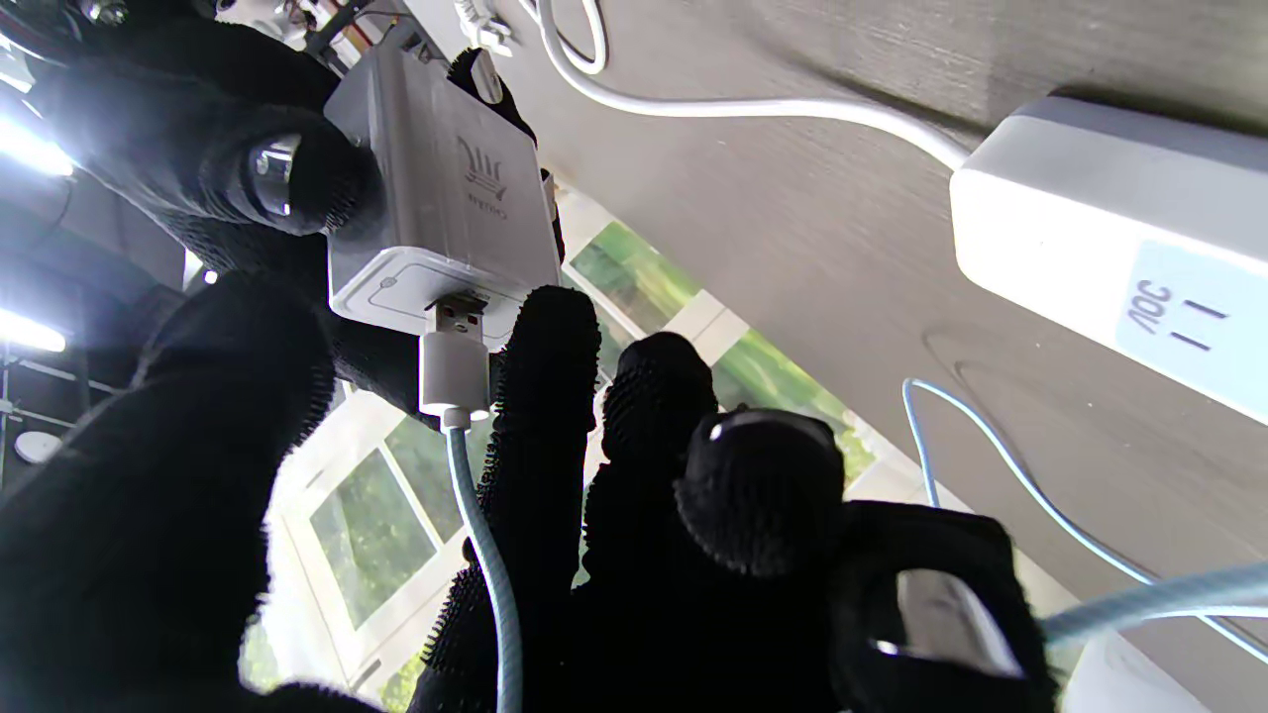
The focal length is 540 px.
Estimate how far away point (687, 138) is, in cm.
34.3
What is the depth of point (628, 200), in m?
0.622
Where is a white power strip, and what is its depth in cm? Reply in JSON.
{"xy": [1119, 267], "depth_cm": 11.6}
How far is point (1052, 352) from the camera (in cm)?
20.6
